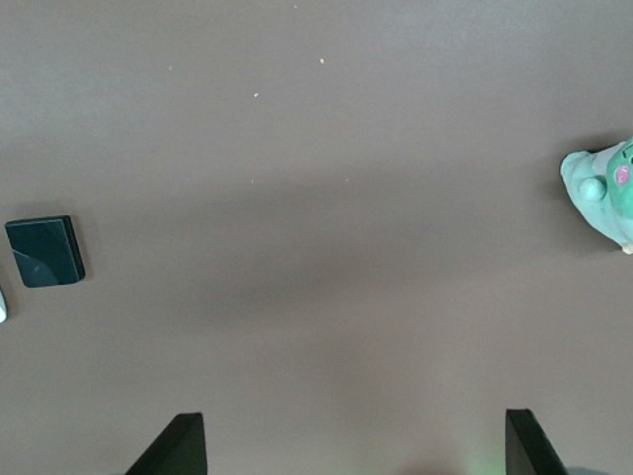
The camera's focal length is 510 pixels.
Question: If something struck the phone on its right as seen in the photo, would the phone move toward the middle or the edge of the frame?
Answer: The edge.

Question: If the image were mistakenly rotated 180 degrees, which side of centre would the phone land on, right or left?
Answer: Right.

